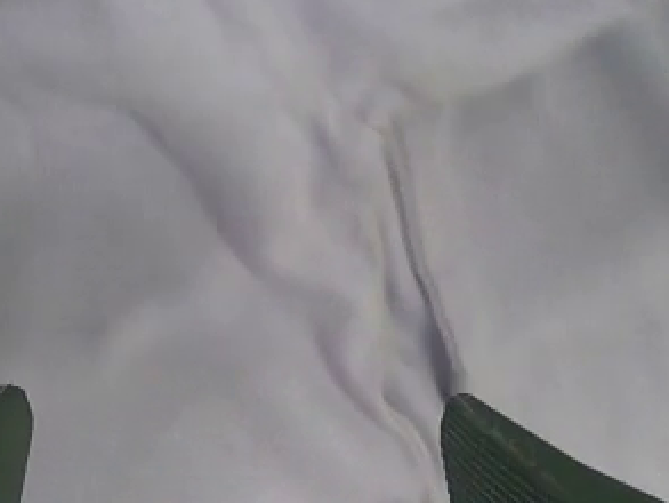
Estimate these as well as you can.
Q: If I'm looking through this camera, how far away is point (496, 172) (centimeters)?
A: 23.0
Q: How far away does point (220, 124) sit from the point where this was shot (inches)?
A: 7.6
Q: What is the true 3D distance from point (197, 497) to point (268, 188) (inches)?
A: 3.1
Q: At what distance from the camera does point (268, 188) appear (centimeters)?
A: 20.2
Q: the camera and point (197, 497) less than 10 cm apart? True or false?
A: False.
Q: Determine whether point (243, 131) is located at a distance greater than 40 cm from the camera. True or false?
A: False.
